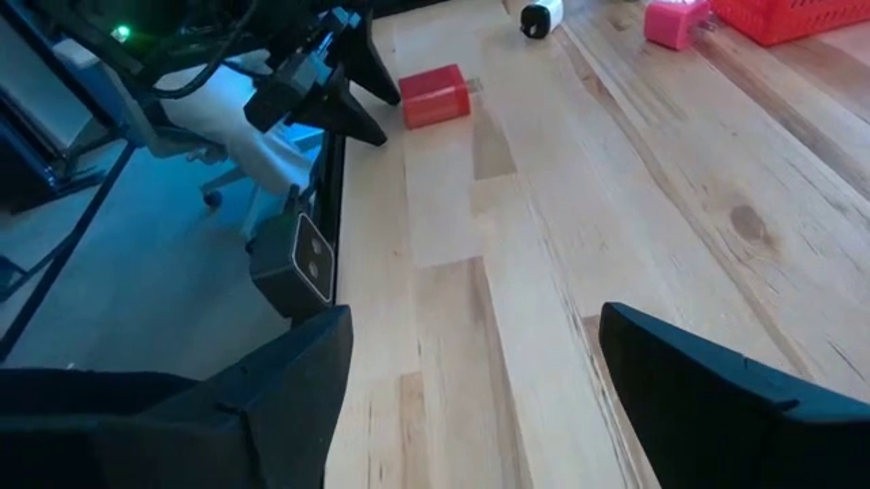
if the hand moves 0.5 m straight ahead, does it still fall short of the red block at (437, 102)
no
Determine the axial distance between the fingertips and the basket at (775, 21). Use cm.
about 29.0 cm
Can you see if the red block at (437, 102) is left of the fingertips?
yes
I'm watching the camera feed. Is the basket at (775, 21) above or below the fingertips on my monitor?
above
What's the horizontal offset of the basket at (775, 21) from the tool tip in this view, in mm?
right by 251 mm
